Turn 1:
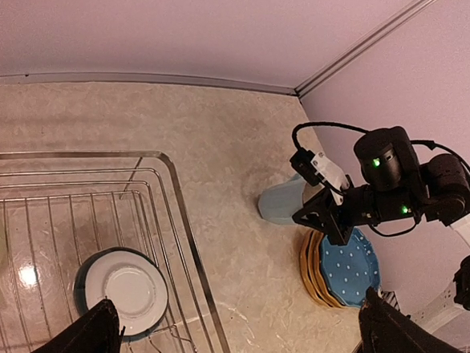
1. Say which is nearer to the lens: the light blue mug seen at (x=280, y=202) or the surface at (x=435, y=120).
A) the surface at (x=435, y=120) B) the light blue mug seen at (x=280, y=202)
B
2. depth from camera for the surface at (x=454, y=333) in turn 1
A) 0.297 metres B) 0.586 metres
B
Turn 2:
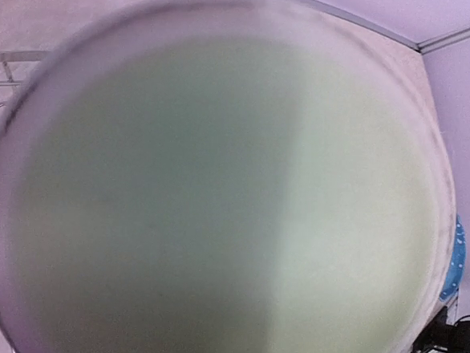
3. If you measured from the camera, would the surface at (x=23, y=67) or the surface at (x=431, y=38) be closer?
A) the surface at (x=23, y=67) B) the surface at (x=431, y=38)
A
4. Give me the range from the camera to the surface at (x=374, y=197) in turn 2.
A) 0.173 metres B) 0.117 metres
B
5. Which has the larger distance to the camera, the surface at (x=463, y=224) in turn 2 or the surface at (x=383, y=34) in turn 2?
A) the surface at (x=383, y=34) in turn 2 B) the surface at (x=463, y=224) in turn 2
B
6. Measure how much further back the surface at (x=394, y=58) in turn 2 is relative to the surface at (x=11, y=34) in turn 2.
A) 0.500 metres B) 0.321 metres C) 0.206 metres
B
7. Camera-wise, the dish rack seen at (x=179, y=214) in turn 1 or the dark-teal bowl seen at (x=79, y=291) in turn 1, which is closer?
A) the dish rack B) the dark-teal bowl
B
